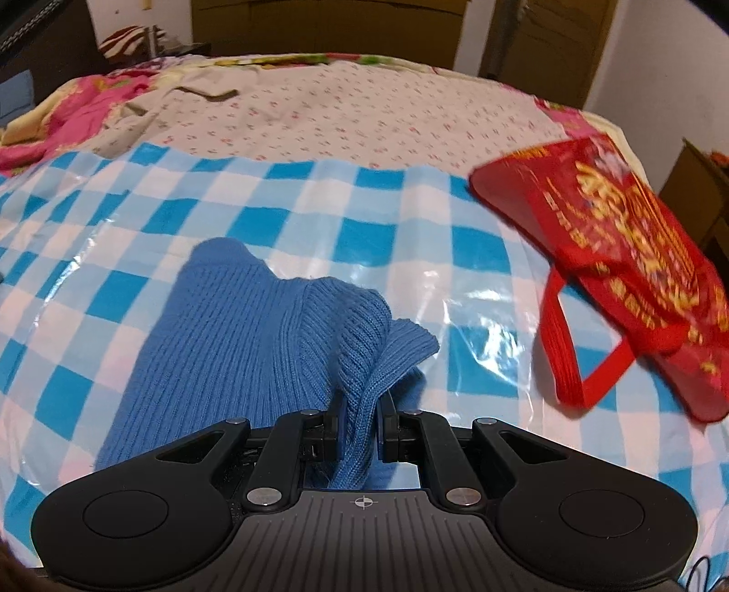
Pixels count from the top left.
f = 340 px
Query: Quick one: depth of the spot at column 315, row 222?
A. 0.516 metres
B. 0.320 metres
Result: B.
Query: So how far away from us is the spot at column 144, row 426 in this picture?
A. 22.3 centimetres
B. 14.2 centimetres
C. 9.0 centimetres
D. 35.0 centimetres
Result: B.
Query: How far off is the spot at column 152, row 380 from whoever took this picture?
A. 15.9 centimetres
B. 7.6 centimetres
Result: A.
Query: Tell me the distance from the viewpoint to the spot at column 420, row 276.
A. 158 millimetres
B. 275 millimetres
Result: B.
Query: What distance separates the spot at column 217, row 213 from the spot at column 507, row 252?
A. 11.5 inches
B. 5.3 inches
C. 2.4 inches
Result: A.
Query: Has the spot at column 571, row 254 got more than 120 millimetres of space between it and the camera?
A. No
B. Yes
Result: B.
